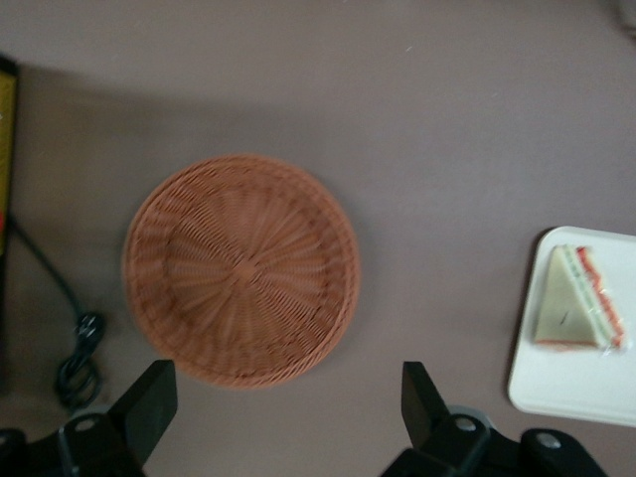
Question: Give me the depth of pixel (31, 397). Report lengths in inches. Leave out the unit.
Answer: 21.7

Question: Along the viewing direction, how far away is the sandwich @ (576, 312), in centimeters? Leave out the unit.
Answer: 53.2

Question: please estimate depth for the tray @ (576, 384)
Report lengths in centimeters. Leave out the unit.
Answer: 54.3

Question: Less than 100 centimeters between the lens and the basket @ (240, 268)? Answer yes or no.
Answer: Yes

